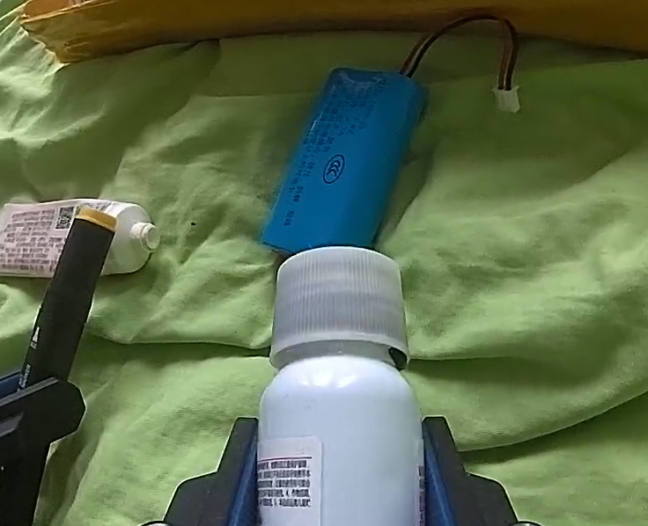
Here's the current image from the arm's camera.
Compared with the surface at <110, 121>, is the surface at <452, 0> farther from the camera? (yes/no) -> No.
Compared with the surface at <352, 274>, is the surface at <400, 154> farther from the camera? (yes/no) -> Yes.
Compared with the surface at <600, 398>, is the surface at <216, 257> farther from the camera? (yes/no) -> Yes.
Now find how far the surface at <400, 154> is from the surface at <600, 398>. A rough figure will do. -> Approximately 4 in.
Say the depth of the surface at <563, 5>. A rough figure will do. -> Approximately 5 in.
need distance the surface at <110, 121> to the surface at <452, 0>
A rough figure will do. -> Approximately 6 in.
